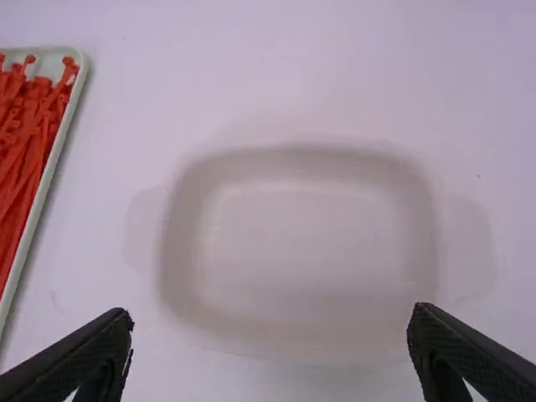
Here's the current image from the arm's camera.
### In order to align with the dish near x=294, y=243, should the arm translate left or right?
right

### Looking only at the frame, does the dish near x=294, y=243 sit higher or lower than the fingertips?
higher

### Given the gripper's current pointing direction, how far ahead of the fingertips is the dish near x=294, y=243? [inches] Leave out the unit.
5.6

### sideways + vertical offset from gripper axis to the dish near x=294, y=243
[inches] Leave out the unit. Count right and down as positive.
0.7, 2.4

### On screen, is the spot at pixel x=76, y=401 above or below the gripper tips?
below

